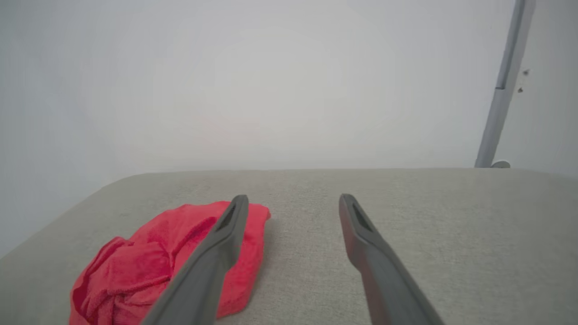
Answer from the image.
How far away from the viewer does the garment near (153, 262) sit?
about 0.233 metres
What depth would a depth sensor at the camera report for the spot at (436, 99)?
about 0.494 metres
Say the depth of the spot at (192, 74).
about 0.594 metres
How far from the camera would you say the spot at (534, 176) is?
about 0.363 metres
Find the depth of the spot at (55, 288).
about 0.309 metres
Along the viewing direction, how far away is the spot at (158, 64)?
about 0.603 metres
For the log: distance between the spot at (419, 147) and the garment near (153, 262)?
about 0.578 metres
